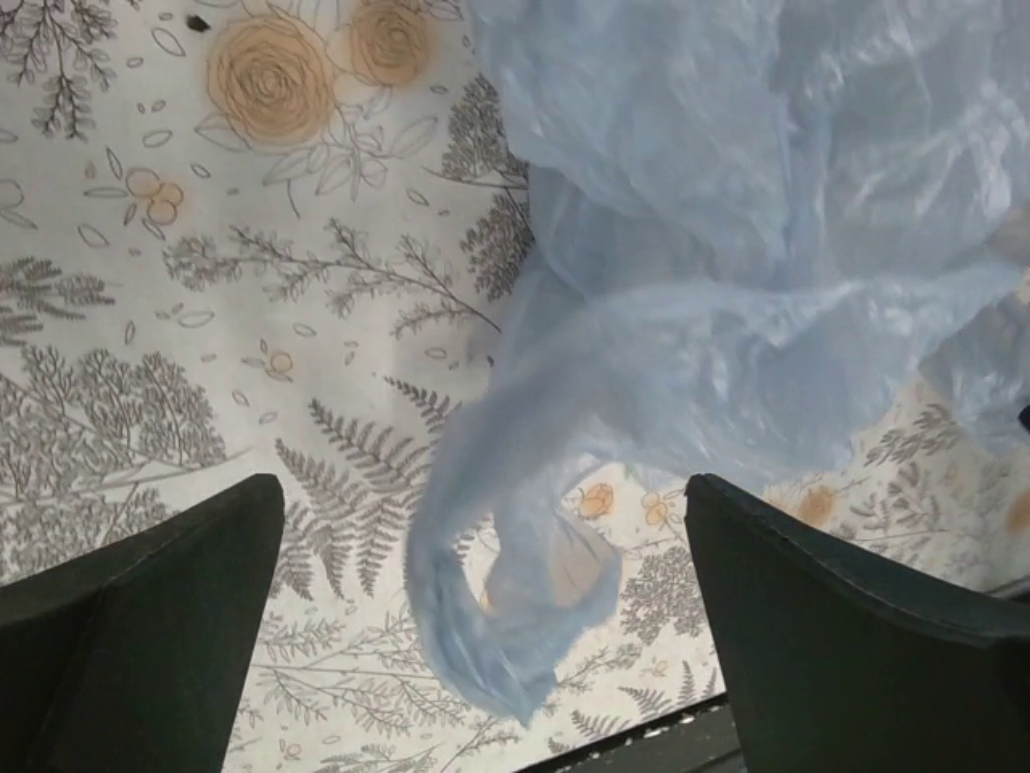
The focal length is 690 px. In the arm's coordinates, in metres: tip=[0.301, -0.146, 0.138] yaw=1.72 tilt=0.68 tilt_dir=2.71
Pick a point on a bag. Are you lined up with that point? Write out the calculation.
Bag: pixel (818, 161)
Spot straight below the gripper: (355, 348)
Offset right in the picture ≈ 0.120 m
Offset up in the picture ≈ 0.067 m
Picture right, in the arm's axes = (cos(yaw), sin(yaw)) = (cos(1.72), sin(1.72)) = (-0.149, 0.989)
Picture up, in the arm's axes = (-sin(yaw), cos(yaw)) = (-0.989, -0.149)
Move = offset right × picture right + offset up × picture up = 0.120 × (-0.149, 0.989) + 0.067 × (-0.989, -0.149) = (-0.084, 0.109) m
Target = tip + move = (0.301, -0.146) + (-0.084, 0.109) = (0.217, -0.037) m
Distance to move = √((-0.084)² + 0.109²) = 0.138 m
Lined up (within 0.02 m)? 0.138 ≥ 0.02, so no
